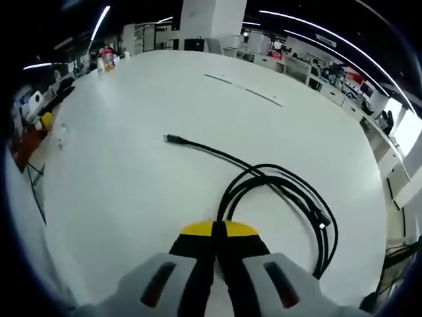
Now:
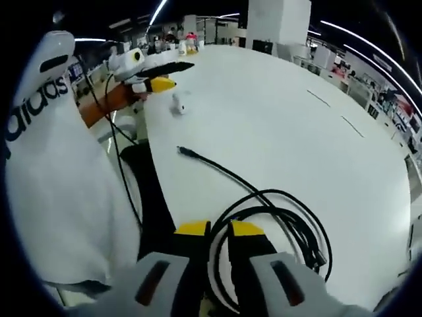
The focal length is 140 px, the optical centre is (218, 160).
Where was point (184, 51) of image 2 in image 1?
[102, 68]
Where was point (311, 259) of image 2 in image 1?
moved
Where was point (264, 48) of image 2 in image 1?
[196, 46]
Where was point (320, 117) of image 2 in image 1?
[200, 99]
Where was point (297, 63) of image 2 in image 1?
[229, 54]
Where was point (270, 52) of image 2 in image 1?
[201, 49]
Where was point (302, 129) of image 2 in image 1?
[154, 124]
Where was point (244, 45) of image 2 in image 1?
[177, 47]
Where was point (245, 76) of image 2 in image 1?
[134, 82]
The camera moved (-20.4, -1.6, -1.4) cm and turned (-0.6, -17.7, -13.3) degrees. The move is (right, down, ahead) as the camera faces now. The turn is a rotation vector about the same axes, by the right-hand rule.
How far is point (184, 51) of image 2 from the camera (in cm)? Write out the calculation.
Same point in image 1: (102, 68)
Lens distortion: too large to triangulate
Estimated depth ≈ 75.3 cm
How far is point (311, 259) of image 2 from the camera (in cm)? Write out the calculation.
Same point in image 1: it moved, so can't triangulate
Estimated depth ≈ 10.5 cm
